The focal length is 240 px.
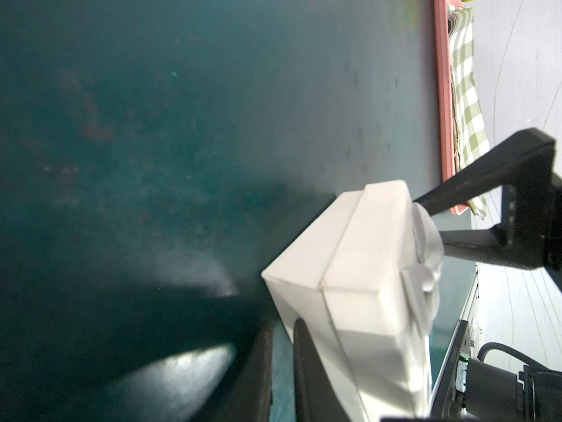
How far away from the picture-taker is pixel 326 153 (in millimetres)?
128

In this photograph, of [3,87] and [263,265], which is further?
[263,265]

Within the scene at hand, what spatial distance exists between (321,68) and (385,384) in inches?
5.32

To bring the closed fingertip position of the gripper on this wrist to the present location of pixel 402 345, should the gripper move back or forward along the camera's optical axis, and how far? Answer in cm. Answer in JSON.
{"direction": "back", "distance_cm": 2.3}

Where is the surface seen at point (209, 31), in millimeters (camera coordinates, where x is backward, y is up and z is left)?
(-79, 58, 25)

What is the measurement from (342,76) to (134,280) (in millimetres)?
143

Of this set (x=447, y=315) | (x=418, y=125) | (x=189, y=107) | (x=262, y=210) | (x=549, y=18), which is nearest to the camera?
(x=189, y=107)

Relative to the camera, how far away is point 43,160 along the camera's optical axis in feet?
0.171

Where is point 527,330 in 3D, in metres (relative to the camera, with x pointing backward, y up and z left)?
(-0.513, -0.241, -0.534)

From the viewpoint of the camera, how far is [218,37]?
0.269ft

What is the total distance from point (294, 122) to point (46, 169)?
8.7cm

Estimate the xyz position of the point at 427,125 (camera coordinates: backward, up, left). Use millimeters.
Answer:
(-269, 94, -170)

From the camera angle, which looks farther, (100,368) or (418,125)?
(418,125)

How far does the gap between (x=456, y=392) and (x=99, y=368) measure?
1.351 feet

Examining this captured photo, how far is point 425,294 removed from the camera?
92 mm

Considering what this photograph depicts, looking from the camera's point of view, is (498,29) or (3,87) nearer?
(3,87)

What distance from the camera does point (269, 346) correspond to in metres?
0.082

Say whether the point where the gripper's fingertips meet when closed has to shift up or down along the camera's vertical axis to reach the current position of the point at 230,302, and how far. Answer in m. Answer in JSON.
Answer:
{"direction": "up", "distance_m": 0.017}

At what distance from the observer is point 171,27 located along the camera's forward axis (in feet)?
0.232

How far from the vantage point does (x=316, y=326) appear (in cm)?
8.8

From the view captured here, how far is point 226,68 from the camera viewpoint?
0.084 m

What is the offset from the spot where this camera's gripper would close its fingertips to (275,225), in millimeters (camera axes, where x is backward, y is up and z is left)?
(-4, 42, 3)

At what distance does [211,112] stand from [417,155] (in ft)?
0.759

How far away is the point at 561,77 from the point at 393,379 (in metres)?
0.632

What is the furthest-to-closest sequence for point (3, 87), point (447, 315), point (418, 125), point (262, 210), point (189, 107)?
point (447, 315), point (418, 125), point (262, 210), point (189, 107), point (3, 87)

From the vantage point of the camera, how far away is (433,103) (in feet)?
0.950

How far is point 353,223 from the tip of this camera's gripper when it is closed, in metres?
0.052
